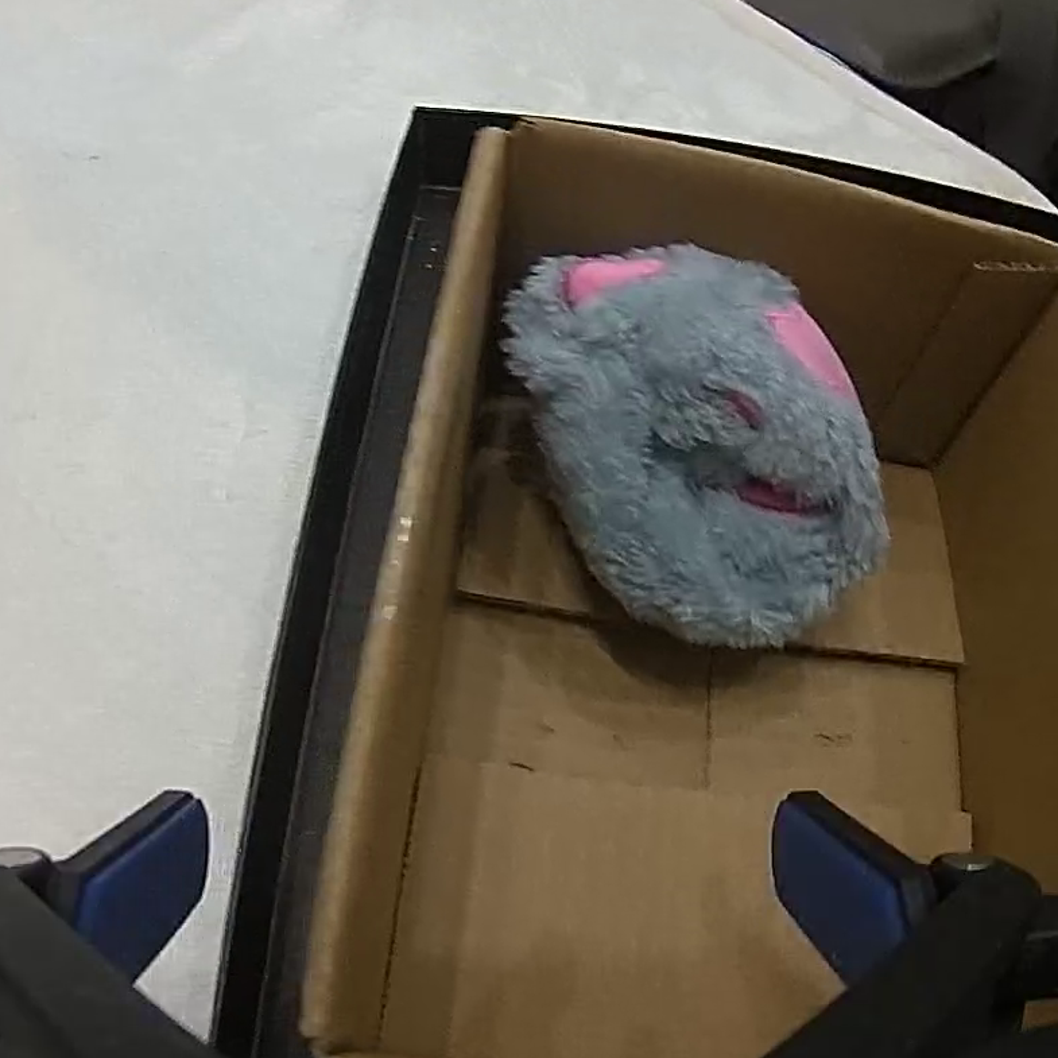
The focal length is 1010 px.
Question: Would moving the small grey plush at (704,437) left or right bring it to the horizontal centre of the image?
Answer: left

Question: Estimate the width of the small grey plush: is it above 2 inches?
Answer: yes

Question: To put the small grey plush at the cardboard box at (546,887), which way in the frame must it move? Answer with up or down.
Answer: down

